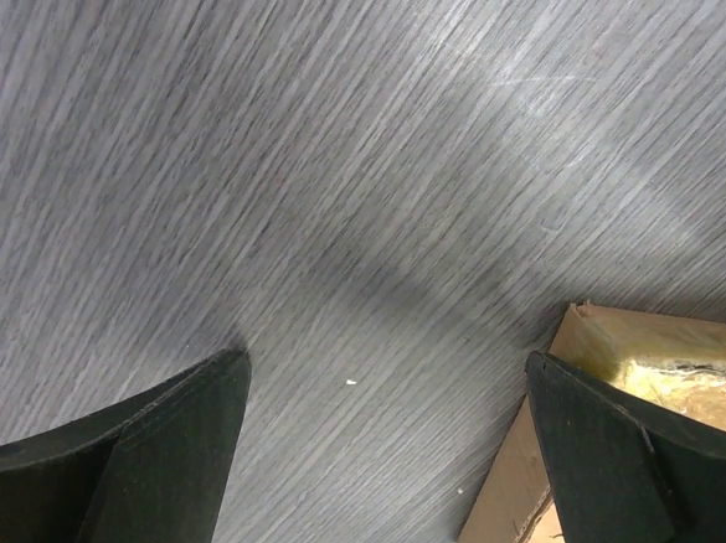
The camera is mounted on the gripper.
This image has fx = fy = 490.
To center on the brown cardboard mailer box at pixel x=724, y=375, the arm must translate right.
